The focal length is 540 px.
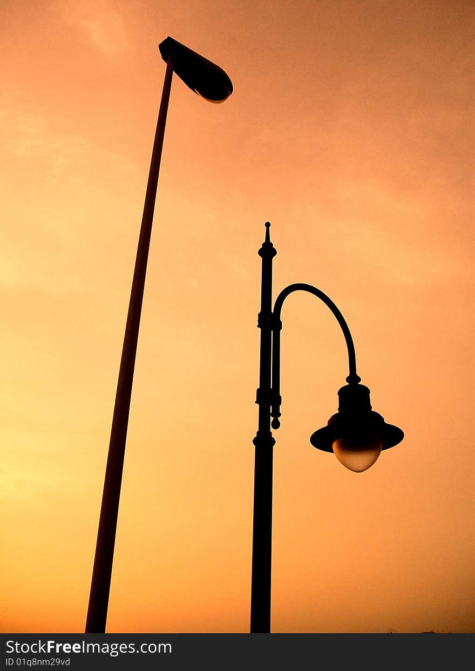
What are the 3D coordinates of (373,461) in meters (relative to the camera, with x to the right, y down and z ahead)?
(1.33, 1.23, 5.30)

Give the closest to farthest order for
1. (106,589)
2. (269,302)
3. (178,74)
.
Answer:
1. (106,589)
2. (269,302)
3. (178,74)

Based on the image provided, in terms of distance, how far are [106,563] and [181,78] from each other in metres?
7.05

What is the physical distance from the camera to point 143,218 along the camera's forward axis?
5770 mm

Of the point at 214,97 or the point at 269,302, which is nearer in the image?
the point at 269,302

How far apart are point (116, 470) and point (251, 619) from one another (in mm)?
1480

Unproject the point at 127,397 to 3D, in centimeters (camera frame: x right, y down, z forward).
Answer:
(-93, 52, 459)

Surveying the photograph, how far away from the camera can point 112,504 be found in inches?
161

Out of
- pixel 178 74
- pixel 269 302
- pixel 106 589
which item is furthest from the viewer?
pixel 178 74

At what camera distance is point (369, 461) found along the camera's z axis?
17.3ft

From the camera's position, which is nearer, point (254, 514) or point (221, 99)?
point (254, 514)

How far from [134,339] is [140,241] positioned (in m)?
1.24

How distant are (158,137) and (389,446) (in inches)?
175

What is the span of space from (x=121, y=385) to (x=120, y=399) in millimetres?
127

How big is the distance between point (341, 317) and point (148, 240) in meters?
2.19

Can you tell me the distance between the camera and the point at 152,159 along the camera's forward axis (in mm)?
6465

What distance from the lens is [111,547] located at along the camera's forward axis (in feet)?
13.1

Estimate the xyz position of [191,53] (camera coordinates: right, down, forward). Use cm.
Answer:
(-67, -409, 787)

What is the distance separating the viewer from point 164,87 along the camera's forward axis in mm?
7152

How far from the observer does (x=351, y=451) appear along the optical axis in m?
5.28

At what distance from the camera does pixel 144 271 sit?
5.33 m

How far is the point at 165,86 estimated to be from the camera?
23.3ft

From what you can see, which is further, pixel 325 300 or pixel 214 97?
pixel 214 97
